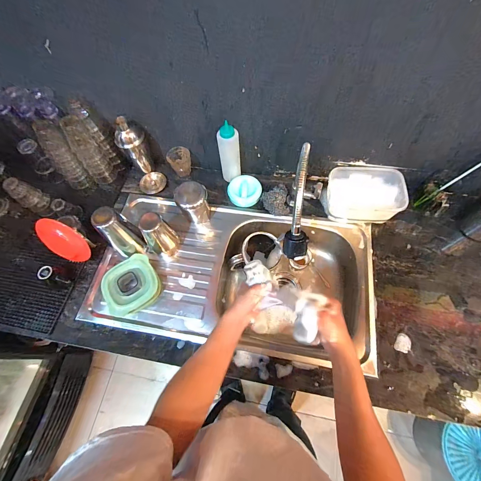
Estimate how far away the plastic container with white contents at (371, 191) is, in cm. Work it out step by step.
Edge pixels: (325, 195), (408, 195)
Actual size ≈ 23.7 cm
Size in pixels = 408 − 325 = 83 px
Focal length ≈ 250 px
Depth = focal length × actual size / size in pixels = 250 × 23.7 / 83 = 71.4 cm
